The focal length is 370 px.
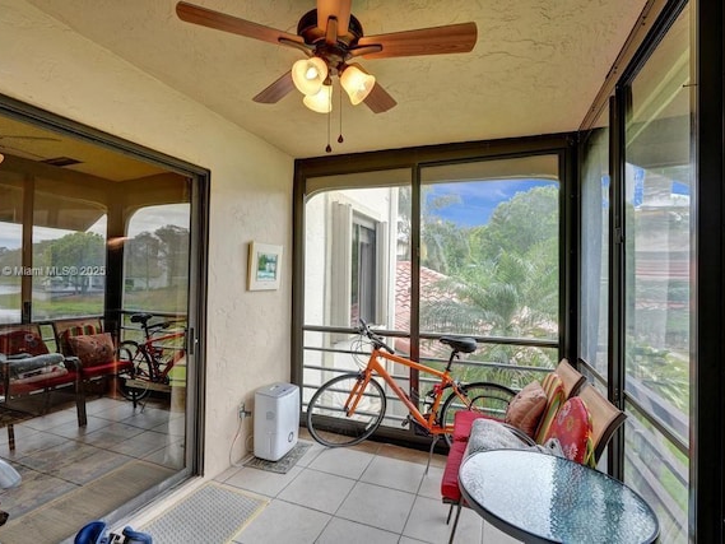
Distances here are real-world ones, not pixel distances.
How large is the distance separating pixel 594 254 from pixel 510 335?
958 millimetres

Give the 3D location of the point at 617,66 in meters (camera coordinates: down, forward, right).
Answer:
(-1.05, 1.94, 1.29)

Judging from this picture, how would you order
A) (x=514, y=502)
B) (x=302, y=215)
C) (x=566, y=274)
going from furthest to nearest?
(x=302, y=215) → (x=566, y=274) → (x=514, y=502)

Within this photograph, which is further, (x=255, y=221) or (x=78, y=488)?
(x=255, y=221)

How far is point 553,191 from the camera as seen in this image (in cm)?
297

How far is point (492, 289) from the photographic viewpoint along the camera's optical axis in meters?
3.16

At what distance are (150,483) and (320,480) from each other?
1.10 meters

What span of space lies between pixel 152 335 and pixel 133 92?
58.1 inches

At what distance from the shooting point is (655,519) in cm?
120

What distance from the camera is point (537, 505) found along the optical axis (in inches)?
49.2

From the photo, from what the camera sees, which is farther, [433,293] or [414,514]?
[433,293]

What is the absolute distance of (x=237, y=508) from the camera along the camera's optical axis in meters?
2.26

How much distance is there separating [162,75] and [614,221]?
2.58 metres

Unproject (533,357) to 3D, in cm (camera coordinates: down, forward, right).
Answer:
(69, 305, 137)

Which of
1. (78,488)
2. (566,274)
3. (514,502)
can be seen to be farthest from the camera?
(566,274)

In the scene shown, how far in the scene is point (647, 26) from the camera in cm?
161

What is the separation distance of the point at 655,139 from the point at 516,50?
761 millimetres

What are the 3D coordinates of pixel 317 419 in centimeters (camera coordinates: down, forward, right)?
(139, 347, -43)

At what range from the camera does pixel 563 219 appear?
289 centimetres

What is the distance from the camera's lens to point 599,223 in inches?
91.7

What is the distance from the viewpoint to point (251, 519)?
7.14ft

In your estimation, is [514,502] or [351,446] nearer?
[514,502]

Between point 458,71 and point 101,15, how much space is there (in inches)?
68.2
